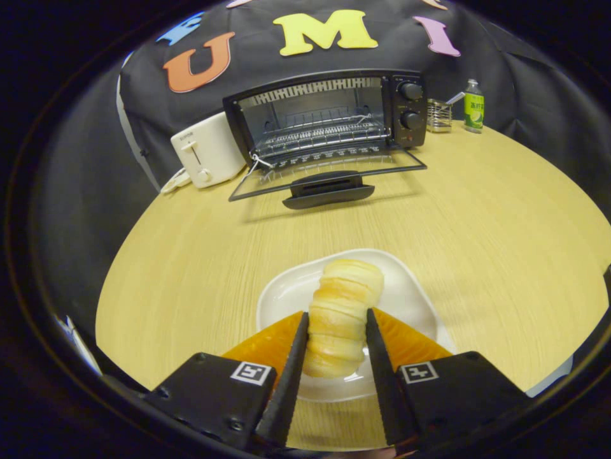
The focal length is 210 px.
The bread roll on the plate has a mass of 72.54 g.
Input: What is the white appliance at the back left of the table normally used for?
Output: It is normally used for toasting slices of bread.
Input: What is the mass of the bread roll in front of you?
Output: 72.54 g
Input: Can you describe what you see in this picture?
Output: Your gripper is positioned over a bread roll on a white plate, with an open black toaster oven, a white toaster and a bottle further back on a wooden table, and colourful letters on the dark backdrop.
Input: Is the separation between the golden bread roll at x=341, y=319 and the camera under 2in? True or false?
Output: False
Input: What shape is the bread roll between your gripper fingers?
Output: Long and rounded, with spiral ridges
